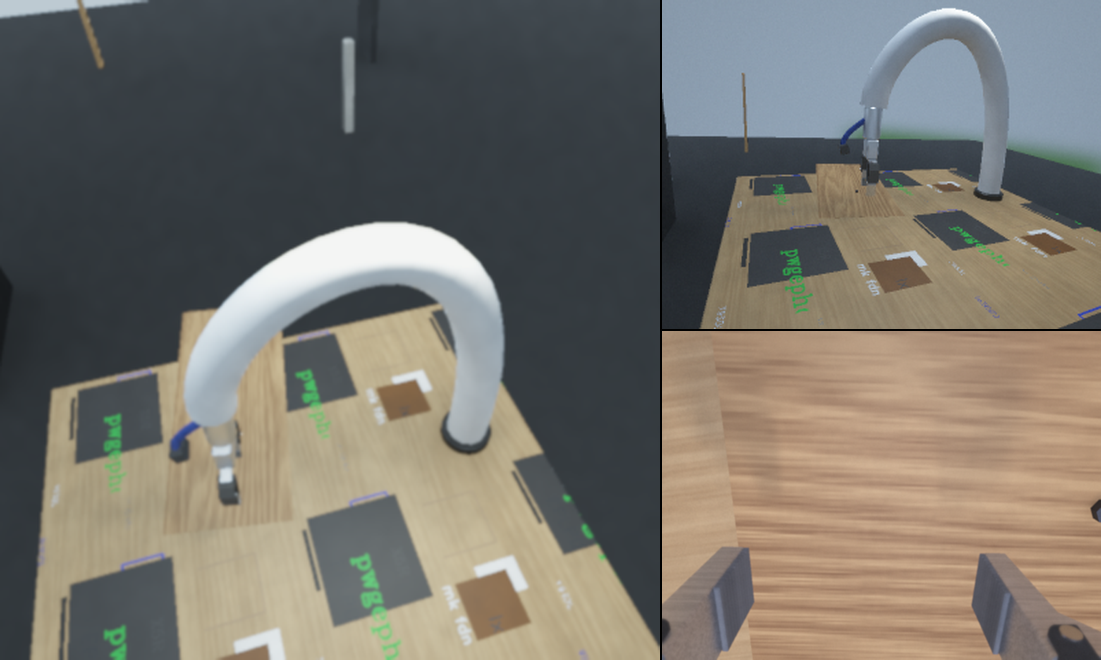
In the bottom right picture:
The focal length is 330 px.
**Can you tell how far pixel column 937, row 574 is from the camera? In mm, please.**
164 mm

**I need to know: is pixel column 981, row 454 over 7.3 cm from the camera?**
Yes

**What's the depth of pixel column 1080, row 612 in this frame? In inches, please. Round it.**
7 in

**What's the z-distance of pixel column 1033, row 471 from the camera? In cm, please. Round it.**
15 cm

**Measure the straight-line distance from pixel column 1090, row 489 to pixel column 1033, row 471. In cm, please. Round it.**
3 cm

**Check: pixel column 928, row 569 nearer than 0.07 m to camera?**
No

